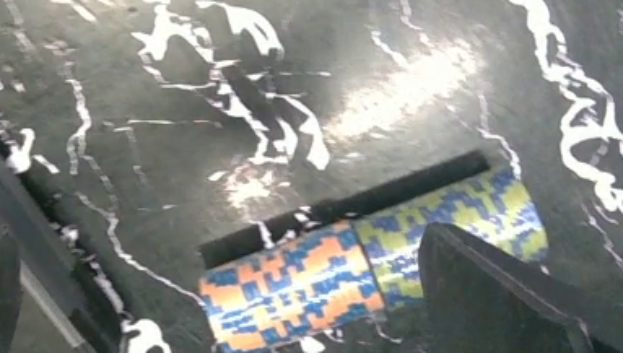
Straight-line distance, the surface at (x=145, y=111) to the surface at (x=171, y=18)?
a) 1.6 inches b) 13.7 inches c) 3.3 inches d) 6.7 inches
a
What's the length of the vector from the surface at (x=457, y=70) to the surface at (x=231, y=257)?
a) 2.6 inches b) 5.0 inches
b
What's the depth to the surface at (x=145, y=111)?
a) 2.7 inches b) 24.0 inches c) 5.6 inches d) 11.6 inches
d
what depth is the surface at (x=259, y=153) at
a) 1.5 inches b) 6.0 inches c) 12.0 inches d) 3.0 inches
c
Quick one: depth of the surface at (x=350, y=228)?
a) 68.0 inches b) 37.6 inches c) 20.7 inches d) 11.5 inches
d
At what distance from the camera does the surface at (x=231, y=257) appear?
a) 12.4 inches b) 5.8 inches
a
